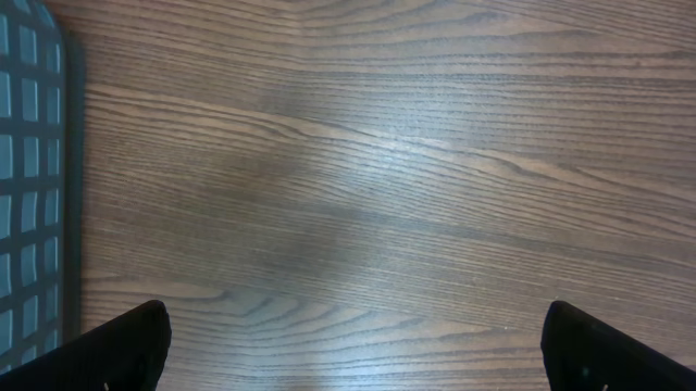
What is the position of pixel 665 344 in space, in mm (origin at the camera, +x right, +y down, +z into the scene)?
(313, 147, 347)

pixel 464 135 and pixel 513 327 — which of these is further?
pixel 513 327

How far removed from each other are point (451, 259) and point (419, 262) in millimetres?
31

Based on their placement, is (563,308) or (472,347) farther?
(472,347)

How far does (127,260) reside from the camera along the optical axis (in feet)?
1.034

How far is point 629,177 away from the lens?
328 mm

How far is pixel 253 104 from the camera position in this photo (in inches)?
12.05

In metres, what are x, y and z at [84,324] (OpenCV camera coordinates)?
(-0.243, 0.117, 0.320)

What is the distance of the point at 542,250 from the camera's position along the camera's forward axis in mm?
331

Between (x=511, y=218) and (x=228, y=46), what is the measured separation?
0.969 feet

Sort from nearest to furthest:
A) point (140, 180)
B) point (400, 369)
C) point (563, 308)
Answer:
point (563, 308)
point (140, 180)
point (400, 369)

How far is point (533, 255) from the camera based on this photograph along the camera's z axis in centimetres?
33.2

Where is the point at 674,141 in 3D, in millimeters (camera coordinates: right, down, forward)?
(305, -51, 327)

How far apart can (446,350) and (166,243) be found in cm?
27.8

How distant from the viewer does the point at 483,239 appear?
32.8 cm

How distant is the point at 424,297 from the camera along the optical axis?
0.331 m

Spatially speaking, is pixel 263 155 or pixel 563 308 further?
pixel 263 155

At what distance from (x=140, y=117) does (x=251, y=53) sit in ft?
0.364

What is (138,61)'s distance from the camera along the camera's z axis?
0.298m

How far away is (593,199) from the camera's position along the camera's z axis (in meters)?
0.329

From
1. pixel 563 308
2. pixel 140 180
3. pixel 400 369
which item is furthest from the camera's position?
pixel 400 369

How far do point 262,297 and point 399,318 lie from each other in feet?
0.424

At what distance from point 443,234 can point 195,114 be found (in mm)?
245
